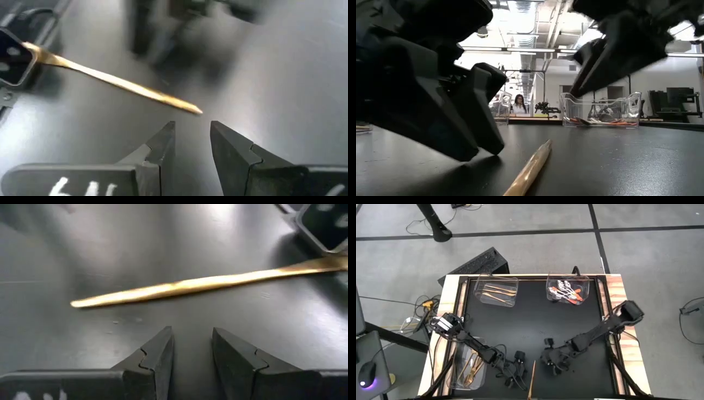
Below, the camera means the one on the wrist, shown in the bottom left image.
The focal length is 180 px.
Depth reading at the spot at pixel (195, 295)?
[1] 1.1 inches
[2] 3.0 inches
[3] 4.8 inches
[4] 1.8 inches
[3] 4.8 inches
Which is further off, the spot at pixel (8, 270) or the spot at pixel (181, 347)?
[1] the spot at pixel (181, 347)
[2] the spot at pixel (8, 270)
[2] the spot at pixel (8, 270)
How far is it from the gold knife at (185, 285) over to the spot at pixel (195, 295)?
0.4 inches
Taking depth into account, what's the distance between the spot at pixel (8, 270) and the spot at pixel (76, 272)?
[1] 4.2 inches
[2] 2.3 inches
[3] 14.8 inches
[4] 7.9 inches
[2] 2.3 inches
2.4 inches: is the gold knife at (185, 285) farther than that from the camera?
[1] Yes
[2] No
[1] Yes
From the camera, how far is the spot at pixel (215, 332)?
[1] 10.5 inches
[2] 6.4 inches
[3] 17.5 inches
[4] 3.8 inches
[4] 3.8 inches
